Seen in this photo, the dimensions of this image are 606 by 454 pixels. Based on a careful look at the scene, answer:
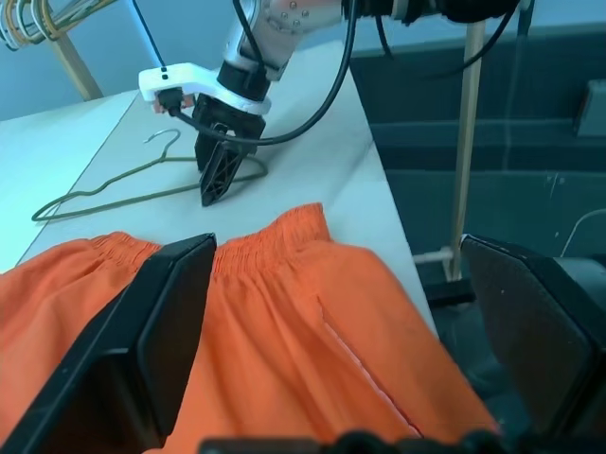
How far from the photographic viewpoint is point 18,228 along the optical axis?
1.438ft

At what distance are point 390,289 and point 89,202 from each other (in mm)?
384

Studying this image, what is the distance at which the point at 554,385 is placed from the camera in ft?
0.220

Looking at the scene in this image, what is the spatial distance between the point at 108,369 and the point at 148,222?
35.1 centimetres

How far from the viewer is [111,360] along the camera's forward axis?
6.0cm

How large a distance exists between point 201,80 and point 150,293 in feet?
1.002

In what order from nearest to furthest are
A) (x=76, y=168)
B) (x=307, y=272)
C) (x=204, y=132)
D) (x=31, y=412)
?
(x=31, y=412) → (x=307, y=272) → (x=204, y=132) → (x=76, y=168)

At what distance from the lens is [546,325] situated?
0.069 metres

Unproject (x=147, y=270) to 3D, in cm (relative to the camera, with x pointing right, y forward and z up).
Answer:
(-3.2, 7.7, -0.9)

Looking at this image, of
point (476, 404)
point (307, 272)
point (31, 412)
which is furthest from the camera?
point (307, 272)

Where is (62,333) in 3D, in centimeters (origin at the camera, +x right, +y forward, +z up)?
(-17.8, 27.5, -7.8)

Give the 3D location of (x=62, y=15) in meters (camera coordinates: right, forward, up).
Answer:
(-0.396, 0.609, 0.350)

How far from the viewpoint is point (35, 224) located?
436 mm

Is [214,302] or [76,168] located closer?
[214,302]

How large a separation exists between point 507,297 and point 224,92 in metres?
0.317

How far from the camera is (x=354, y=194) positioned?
0.340 m

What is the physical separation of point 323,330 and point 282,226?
0.319 ft

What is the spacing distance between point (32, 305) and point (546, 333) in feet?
1.177

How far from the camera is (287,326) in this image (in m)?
0.229

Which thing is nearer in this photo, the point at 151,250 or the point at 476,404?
the point at 476,404

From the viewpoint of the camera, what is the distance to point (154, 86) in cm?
31.8

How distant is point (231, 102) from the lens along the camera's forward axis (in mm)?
345

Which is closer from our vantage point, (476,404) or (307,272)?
(476,404)
